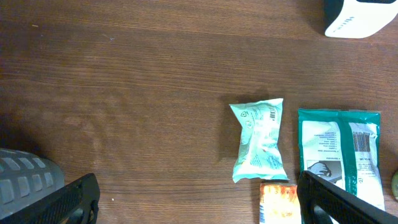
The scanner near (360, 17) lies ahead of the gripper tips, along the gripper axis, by 27.5 cm.
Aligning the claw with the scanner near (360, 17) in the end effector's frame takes 25.2 cm to the right and 6.8 cm up.
